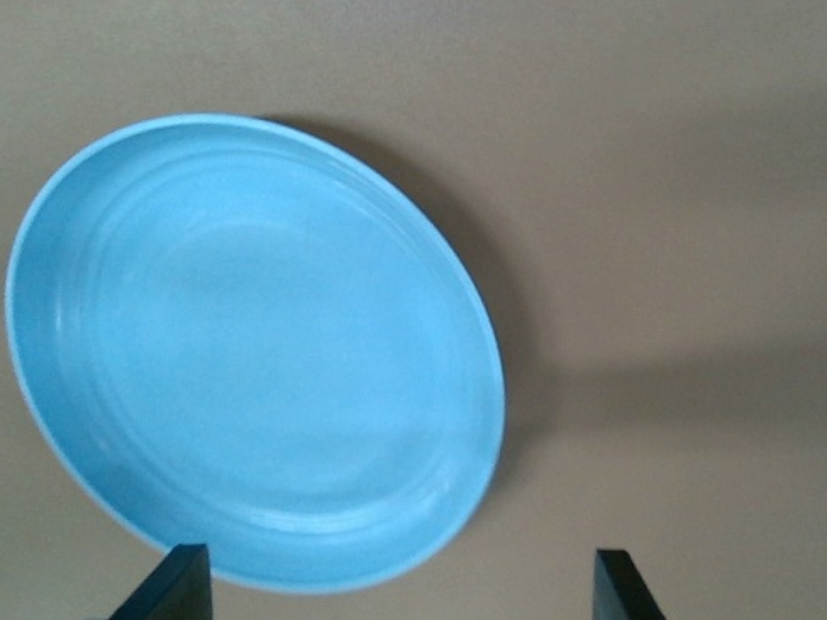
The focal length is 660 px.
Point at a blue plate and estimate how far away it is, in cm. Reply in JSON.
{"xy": [253, 349], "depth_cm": 27.1}
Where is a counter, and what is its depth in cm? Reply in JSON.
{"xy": [753, 171], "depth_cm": 21.7}
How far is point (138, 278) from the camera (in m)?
0.266
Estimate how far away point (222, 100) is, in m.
0.240
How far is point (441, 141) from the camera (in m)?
0.231
